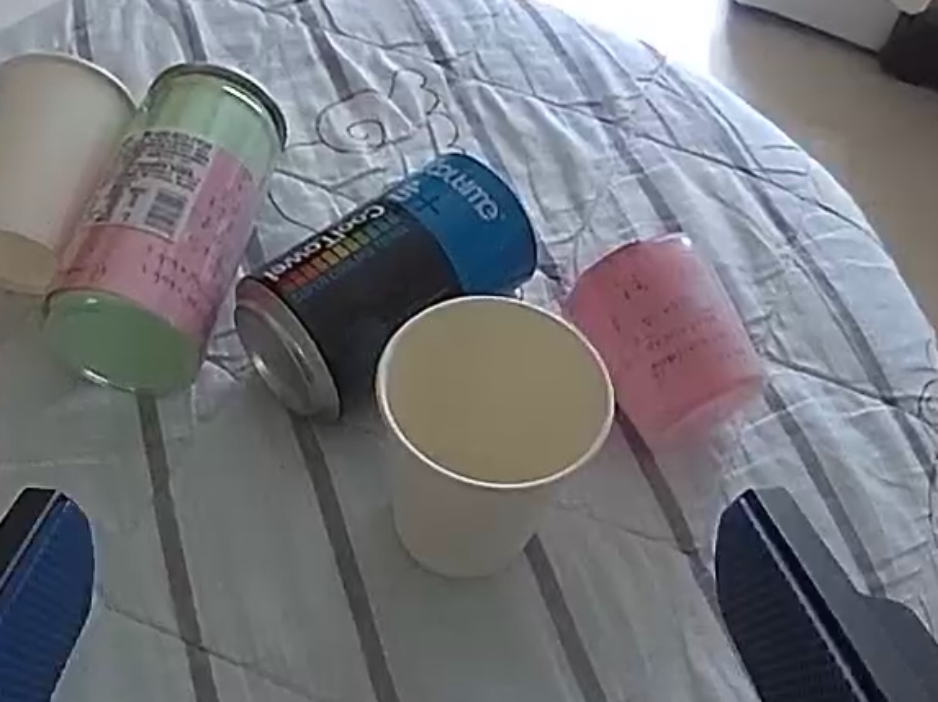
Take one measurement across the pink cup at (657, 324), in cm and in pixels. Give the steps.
True size ≈ 7.9 cm
Edges: (615, 249), (715, 426)
Size in pixels = sqrt((715 - 615)^2 + (426 - 249)^2) = 203 px
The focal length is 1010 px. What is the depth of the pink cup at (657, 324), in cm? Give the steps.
Depth = focal length * true size / size in pixels = 1010 * 7.9 / 203 = 39.3 cm
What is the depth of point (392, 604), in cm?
34.4
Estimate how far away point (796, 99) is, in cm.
168.7
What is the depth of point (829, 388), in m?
0.418
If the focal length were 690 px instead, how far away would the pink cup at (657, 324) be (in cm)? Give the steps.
Depth = focal length * true size / size in pixels = 690 * 7.9 / 203 = 26.9 cm
